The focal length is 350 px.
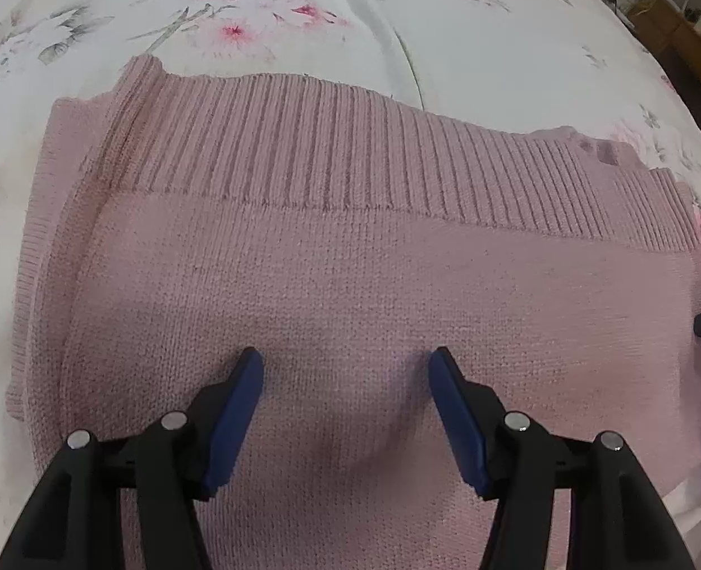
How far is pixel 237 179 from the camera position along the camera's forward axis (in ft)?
0.443

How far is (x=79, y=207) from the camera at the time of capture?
0.351ft

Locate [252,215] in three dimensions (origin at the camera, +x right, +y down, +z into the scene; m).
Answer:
(-0.039, -0.028, 0.132)

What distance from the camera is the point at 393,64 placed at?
0.201m

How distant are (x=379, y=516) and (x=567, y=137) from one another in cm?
26.8

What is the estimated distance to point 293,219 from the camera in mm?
135

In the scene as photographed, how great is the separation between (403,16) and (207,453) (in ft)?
1.084

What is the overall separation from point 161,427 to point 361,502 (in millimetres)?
78

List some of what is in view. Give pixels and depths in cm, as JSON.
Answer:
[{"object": "bed", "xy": [288, 14], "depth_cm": 19.6}, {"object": "folded sweater", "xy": [344, 267], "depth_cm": 13.3}]

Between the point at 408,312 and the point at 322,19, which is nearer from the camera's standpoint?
the point at 408,312

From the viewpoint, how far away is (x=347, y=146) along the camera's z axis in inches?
5.99

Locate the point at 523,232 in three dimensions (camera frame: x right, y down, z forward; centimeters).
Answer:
(8.9, -2.6, 15.9)

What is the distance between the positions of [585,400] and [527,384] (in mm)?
43

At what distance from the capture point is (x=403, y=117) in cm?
16.9

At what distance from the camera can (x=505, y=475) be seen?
6.3 cm

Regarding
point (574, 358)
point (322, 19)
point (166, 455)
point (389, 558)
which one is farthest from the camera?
point (322, 19)

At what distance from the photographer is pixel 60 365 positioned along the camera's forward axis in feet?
0.297

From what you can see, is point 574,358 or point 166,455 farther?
point 574,358
